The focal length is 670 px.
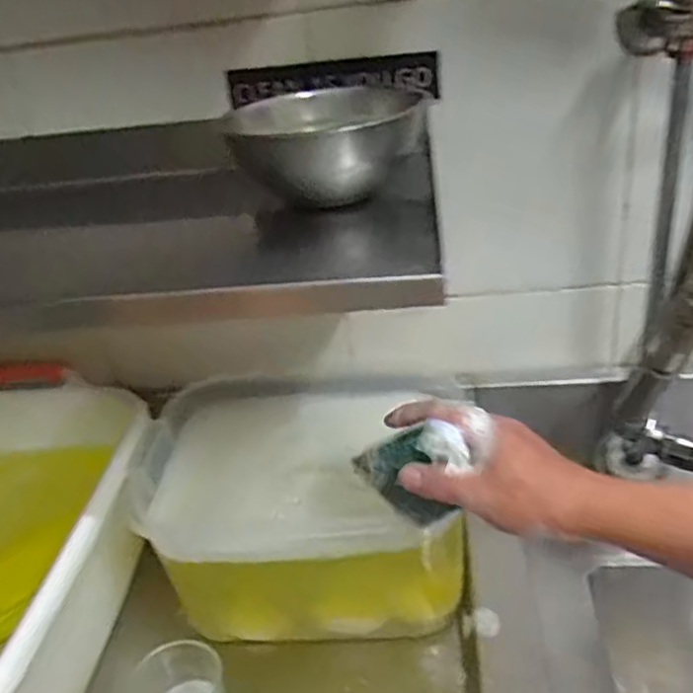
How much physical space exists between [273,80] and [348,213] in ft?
0.61

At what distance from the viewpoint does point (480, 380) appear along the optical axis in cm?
79.6

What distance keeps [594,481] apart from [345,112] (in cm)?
36.6

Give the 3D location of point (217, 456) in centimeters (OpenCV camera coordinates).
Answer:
(-13.5, 11.5, 69.8)

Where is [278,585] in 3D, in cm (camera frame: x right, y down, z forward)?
(-6.8, 24.2, 67.2)

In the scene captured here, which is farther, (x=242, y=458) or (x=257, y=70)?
(x=242, y=458)

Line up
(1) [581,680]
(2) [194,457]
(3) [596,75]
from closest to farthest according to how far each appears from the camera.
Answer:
(3) [596,75], (2) [194,457], (1) [581,680]

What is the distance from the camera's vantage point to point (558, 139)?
0.67 metres

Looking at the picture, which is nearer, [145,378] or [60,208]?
[60,208]

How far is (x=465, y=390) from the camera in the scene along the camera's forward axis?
0.76 metres

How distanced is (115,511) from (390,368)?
13.57 inches

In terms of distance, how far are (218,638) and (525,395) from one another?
41.9 cm

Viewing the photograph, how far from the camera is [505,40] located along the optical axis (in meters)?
0.61

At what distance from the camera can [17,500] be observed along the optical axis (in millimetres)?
744

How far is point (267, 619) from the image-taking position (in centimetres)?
67.1

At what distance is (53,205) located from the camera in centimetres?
72.4

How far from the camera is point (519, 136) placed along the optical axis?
670mm

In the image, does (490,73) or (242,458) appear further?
(242,458)

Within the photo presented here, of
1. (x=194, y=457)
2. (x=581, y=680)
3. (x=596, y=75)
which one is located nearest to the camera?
(x=596, y=75)

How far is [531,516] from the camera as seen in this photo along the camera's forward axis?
448 millimetres

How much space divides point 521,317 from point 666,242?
0.17 m

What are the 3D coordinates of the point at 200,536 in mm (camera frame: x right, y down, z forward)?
(-134, 175, 612)

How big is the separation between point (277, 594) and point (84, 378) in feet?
1.13
